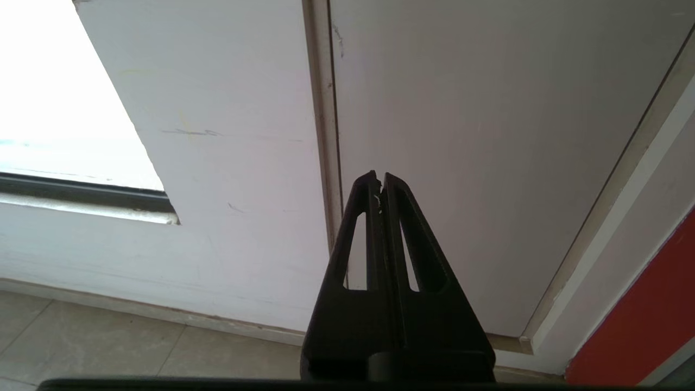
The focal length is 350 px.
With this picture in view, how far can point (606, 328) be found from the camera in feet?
2.62

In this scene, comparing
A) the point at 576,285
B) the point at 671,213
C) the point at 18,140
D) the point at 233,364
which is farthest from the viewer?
the point at 233,364

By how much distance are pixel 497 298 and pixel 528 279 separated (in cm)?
10.1

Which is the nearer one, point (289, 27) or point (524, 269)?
point (289, 27)

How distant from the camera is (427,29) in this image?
539mm

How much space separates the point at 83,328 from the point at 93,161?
72.3 centimetres

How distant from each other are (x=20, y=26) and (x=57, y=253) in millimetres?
755

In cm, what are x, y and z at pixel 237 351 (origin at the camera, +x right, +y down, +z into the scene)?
(-37.6, 51.6, 120.4)

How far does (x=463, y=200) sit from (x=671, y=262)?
0.37m

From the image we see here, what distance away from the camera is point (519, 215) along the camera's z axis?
72.7 centimetres

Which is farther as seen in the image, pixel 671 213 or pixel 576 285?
pixel 576 285

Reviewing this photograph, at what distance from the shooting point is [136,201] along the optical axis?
0.97 metres

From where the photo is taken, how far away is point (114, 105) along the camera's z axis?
2.639 ft

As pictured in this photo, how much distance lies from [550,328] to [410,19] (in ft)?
2.65

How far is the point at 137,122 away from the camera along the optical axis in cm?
73.0

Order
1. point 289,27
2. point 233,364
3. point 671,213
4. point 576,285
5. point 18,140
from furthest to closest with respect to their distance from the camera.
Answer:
point 233,364 > point 18,140 > point 576,285 > point 671,213 > point 289,27

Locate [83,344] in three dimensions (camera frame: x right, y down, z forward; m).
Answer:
(-0.934, 0.512, 1.245)

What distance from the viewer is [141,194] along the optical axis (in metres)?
0.97

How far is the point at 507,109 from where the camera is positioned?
0.59 meters

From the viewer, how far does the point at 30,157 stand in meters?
1.00

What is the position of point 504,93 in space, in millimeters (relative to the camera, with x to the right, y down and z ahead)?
(254, -172, 576)

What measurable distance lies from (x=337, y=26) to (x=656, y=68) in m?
0.47

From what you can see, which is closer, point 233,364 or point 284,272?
point 284,272
